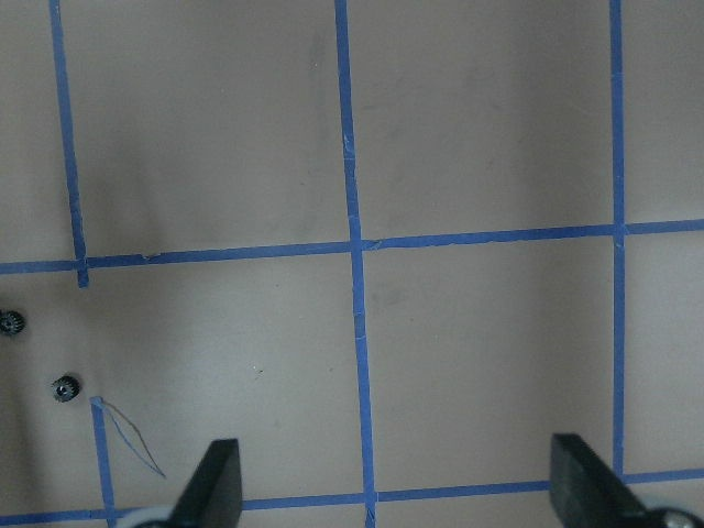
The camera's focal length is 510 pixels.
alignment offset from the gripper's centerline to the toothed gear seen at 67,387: 27.0 centimeters to the left; 8.6 centimeters down.
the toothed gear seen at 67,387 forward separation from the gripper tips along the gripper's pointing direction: 28.9 centimeters.
